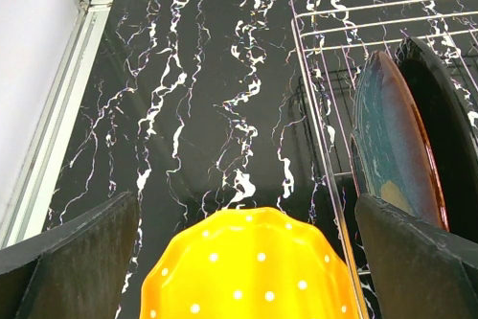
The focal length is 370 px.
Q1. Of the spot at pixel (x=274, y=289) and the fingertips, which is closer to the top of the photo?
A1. The fingertips are nearer the top of the photo than the spot at pixel (x=274, y=289).

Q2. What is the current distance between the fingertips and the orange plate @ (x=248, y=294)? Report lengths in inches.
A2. 8.8 in.

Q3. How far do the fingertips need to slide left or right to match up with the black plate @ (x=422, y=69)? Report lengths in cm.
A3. I'd say 10.5 cm to the right.

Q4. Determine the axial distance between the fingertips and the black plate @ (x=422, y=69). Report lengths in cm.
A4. Roughly 10.9 cm.

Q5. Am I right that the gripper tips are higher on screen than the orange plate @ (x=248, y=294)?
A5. Yes.

